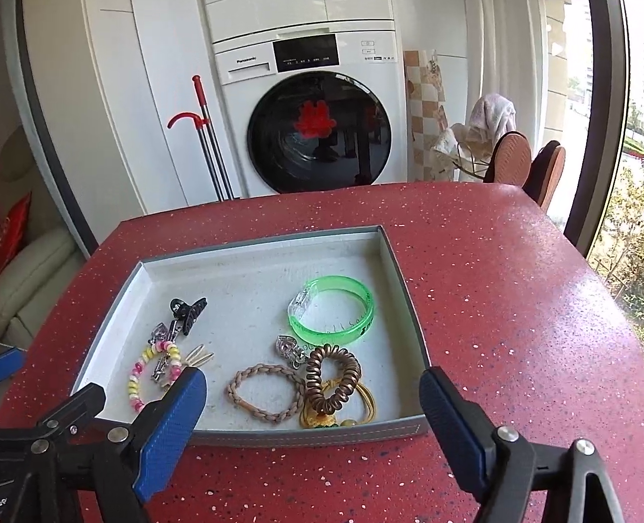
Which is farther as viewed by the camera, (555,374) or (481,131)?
(481,131)

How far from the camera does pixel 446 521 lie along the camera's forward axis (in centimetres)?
12.4

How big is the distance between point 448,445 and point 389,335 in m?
0.17

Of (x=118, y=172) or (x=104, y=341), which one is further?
(x=118, y=172)

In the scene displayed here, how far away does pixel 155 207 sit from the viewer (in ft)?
2.97

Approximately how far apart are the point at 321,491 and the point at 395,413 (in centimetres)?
7.4

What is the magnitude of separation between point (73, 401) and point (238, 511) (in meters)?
0.12

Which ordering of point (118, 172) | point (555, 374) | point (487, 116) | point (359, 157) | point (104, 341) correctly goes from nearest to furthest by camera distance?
point (555, 374), point (104, 341), point (487, 116), point (118, 172), point (359, 157)

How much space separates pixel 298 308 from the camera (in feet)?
0.85

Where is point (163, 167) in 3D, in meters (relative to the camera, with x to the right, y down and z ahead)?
(-0.564, -0.351, 0.970)

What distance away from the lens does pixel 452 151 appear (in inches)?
30.02

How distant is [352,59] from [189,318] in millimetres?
928

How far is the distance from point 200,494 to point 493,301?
0.976 feet

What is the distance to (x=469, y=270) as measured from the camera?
30.1 cm

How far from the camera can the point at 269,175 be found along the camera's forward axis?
1.09m

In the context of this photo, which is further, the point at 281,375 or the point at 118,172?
the point at 118,172

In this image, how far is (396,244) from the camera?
0.35 m

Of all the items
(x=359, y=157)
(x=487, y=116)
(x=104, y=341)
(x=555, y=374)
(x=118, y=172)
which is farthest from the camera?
(x=359, y=157)

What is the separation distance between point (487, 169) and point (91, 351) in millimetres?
924

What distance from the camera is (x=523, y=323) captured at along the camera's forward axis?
23.5 cm

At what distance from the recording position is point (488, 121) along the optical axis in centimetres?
68.5

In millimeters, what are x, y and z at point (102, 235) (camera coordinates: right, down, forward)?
(-756, -108, 865)

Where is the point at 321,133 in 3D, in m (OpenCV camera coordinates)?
(0.001, -0.431, 0.972)
